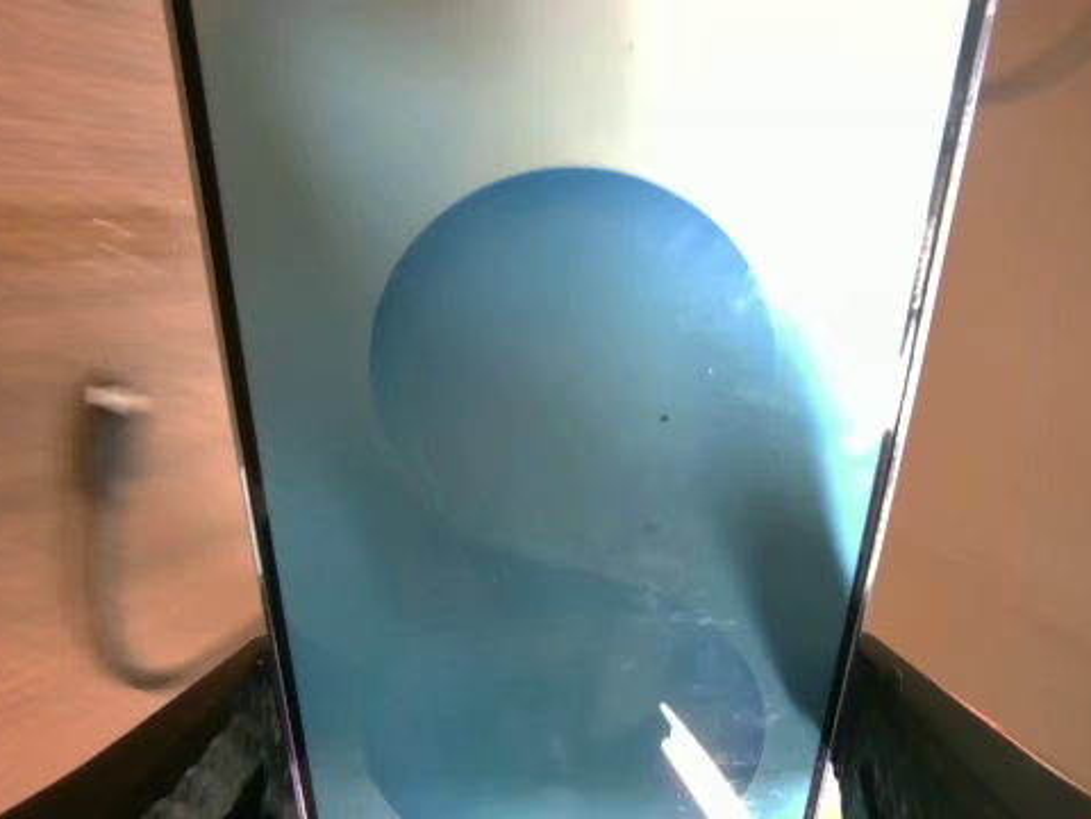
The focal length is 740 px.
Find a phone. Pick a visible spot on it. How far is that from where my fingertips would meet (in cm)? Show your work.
Where the fingertips would meet: pixel (560, 672), depth ≈ 9.5 cm
Phone: pixel (578, 212), depth ≈ 6.9 cm
Forward = object depth - fingertip depth = 6.9 - 9.5 = -2.6 cm
Right of the fingertips ≈ 0.2 cm
Down from the fingertips ≈ -5.2 cm
Straight-line distance = √(forward² + right² + down²) = √((-2.6)² + 0.2² + (-5.2)²) = 5.8 cm
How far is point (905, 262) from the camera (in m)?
0.07
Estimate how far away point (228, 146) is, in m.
0.07
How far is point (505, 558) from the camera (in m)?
0.08
